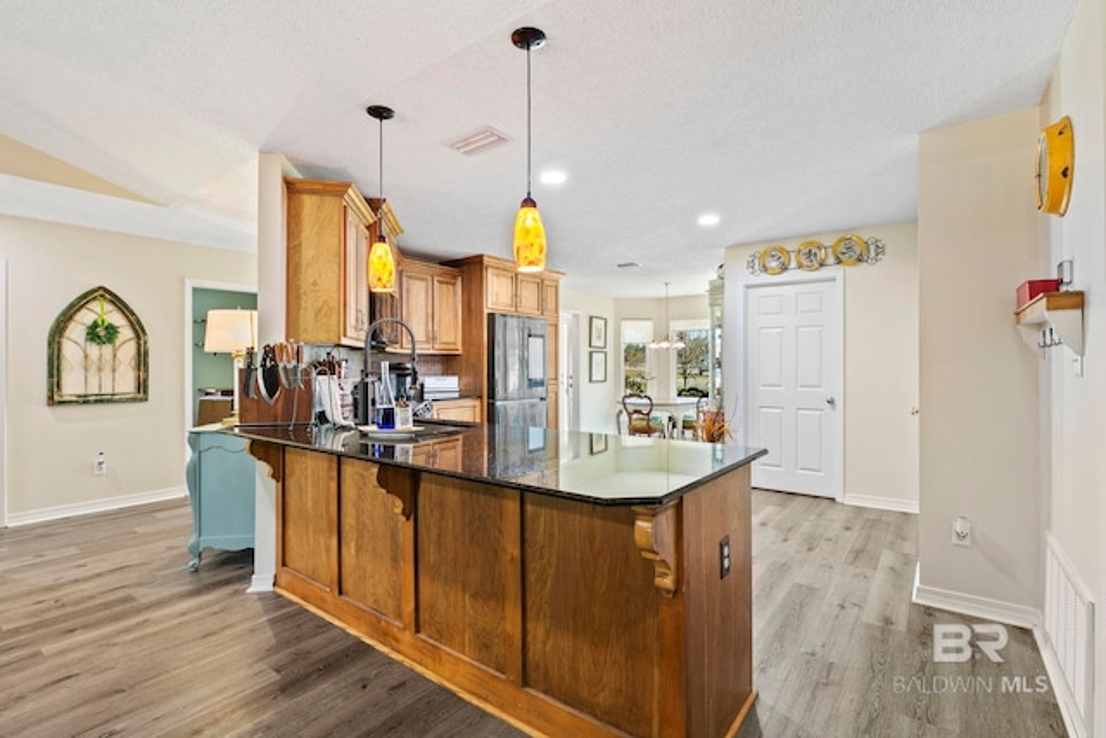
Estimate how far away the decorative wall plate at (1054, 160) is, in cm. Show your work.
Opposite edges: (1064, 115), (1054, 216)
Physical size ≈ 35.7 cm
Size in the image = √((1064 − 1054)² + (216 − 115)²) = 101 px
Focal length ≈ 550 px
Distance = focal length × physical size / size in the image = 550 × 35.7 / 101 = 194.4 cm
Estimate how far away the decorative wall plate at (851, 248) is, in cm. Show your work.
Opposite edges: (831, 250), (868, 250)
Physical size ≈ 31.1 cm
Size in the image = 868 − 831 = 37 px
Distance = focal length × physical size / size in the image = 550 × 31.1 / 37 = 462.3 cm
